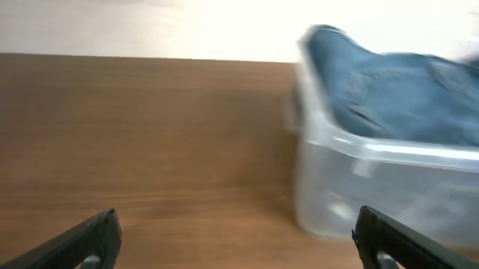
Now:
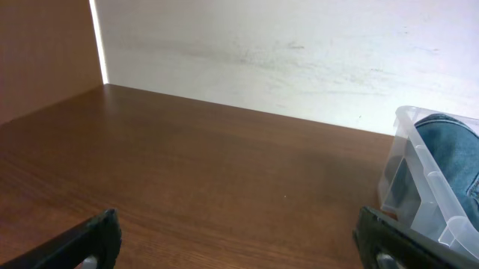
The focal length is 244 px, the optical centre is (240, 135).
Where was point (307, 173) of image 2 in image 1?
[216, 112]
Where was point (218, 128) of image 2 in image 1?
[116, 83]
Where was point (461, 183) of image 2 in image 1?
[335, 86]
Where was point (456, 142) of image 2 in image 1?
[331, 48]
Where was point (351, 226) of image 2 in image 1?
[258, 153]
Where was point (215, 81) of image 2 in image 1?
[105, 30]
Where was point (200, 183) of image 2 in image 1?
[95, 146]
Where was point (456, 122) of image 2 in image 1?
[333, 29]
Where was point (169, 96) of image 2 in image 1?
[52, 56]
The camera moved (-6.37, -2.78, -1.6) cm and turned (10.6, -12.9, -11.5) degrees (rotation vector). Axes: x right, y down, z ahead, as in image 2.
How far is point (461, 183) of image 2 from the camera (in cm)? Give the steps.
In image 1: (335, 86)
Lens distortion: small
With the camera's turn undone = (335, 86) rotated by (-10.6, 12.9, 11.5) degrees = (408, 156)
Parallax in x = 408 - 461 = -53 px
Pixels from centre = 408 - 240 = 168 px
Depth = (focal length * move right - pixels from centre * move ahead) / parallax = (244 * (-6.37) - 168 * (-1.6)) / (-53) = (-1554.28 - (-268.8)) / (-53) = -1285.48 / (-53) = 24.3 cm
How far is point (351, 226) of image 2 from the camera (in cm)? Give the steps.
In image 1: (258, 153)
Lens distortion: small
With the camera's turn undone = (258, 153) rotated by (-10.6, 12.9, 11.5) degrees = (307, 211)
Parallax in x = 307 - 351 = -44 px
Pixels from centre = 307 - 240 = 67 px
Depth = (focal length * move right - pixels from centre * move ahead) / parallax = (244 * (-6.37) - 67 * (-1.6)) / (-44) = (-1554.28 - (-107.2)) / (-44) = -1447.08 / (-44) = 32.9 cm
